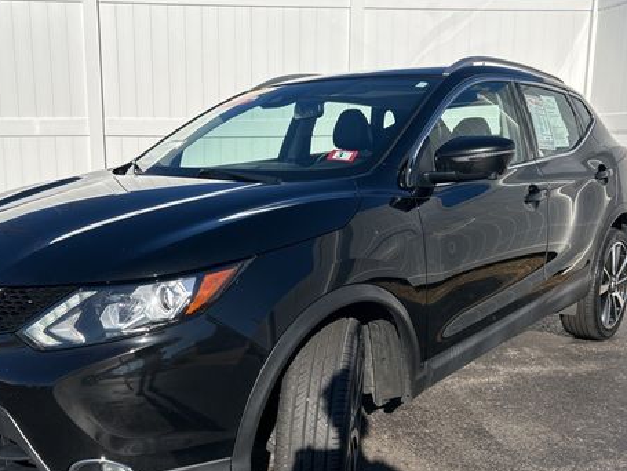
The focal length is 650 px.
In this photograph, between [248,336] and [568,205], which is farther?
[568,205]

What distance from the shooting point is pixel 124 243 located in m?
1.88

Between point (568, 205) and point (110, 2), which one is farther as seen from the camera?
point (110, 2)

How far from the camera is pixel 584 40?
8.00m

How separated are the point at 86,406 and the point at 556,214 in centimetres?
272

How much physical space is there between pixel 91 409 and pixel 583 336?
3.83 m

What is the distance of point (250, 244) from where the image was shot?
1936 mm

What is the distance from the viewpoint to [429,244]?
258cm

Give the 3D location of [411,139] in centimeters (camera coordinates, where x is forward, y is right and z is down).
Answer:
(268, 39, -39)

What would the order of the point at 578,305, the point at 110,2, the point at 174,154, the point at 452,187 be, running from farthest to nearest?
the point at 110,2 → the point at 578,305 → the point at 174,154 → the point at 452,187

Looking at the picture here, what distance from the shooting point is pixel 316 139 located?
3.04 meters

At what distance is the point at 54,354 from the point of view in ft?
5.63

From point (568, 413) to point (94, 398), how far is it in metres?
2.65

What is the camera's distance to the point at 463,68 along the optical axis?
10.4 ft

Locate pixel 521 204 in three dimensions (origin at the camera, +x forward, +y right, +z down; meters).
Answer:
(3.22, 1.00, -0.15)

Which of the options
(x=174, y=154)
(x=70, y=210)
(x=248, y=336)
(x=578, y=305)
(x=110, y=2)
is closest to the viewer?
(x=248, y=336)

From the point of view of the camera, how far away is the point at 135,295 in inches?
69.6

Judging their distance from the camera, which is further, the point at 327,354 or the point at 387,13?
the point at 387,13

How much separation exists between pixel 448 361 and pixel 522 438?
0.69 m

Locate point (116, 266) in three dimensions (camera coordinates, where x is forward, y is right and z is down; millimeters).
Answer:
(1787, -557, 87)

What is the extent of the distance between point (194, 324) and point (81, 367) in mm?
324

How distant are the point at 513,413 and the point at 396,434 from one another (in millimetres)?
705

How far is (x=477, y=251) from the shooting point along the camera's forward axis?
2890 mm
